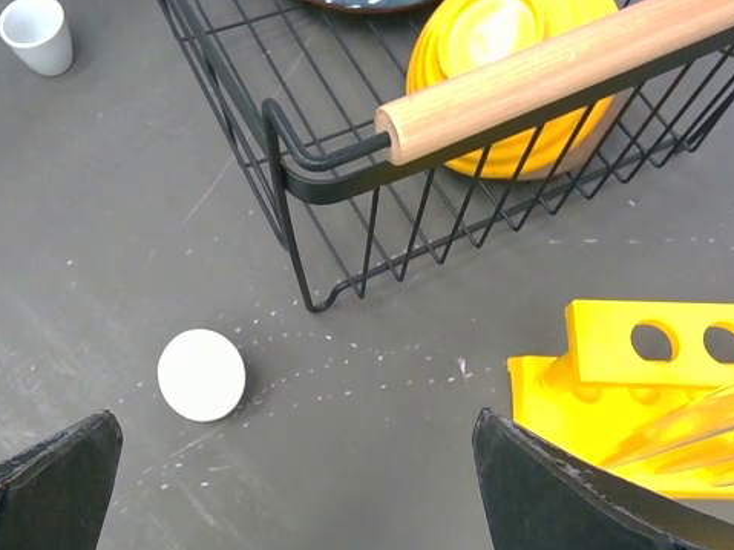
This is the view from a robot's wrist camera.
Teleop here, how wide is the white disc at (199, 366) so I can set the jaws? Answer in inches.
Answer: Around 2.0 inches, I'd say.
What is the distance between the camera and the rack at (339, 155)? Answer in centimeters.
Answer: 18.1 centimeters.
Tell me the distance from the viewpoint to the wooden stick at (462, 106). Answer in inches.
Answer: Close to 7.0 inches.
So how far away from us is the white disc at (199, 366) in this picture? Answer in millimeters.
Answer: The white disc at (199, 366) sits about 344 millimeters away.
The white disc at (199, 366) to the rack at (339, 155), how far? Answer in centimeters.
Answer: Somewhere around 19.1 centimeters.
